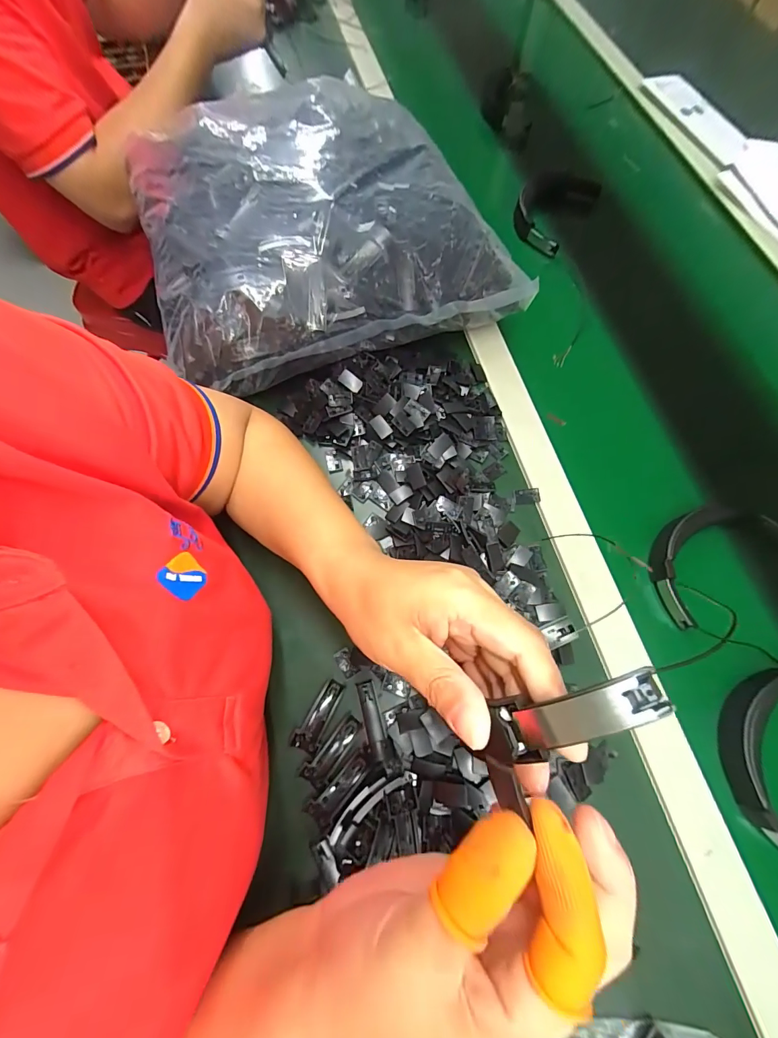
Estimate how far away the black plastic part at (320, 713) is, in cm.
33.3
